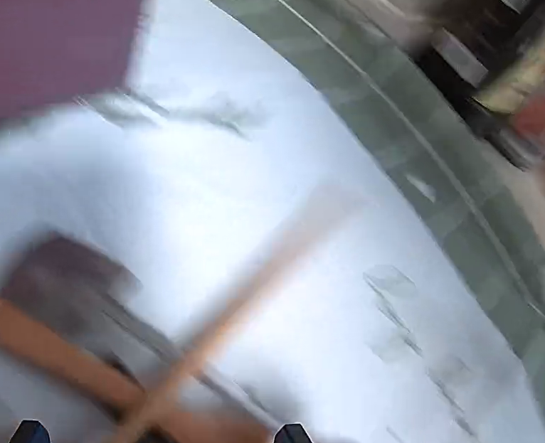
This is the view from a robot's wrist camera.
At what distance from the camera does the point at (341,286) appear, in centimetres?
21.8 centimetres
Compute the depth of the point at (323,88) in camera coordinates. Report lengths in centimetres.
30.7 centimetres
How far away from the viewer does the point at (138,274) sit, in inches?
6.8 inches
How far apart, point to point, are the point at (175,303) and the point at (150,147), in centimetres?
8.4 centimetres
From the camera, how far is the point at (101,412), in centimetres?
13.6 centimetres
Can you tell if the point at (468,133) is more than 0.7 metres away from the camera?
no
